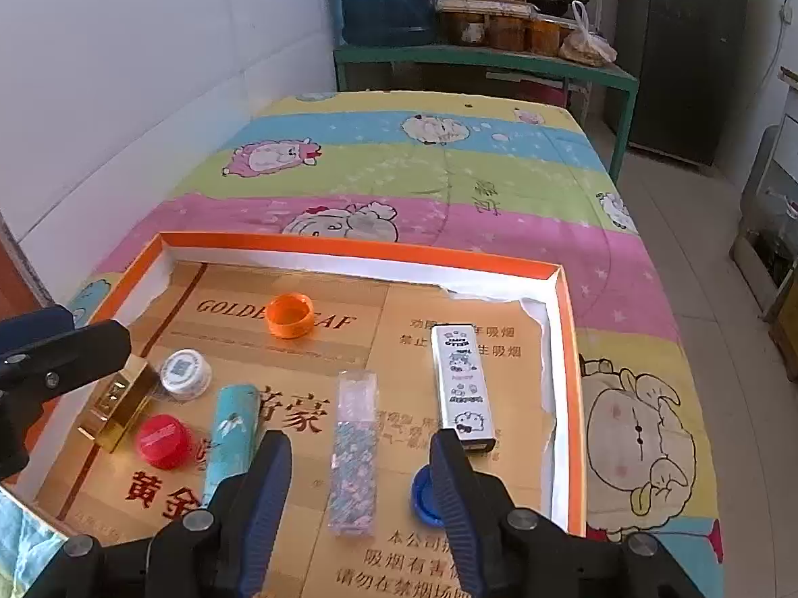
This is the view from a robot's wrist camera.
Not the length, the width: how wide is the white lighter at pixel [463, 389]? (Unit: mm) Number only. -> 25
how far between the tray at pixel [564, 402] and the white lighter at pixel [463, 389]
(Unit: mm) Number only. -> 55
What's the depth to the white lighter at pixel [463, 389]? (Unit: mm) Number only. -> 206
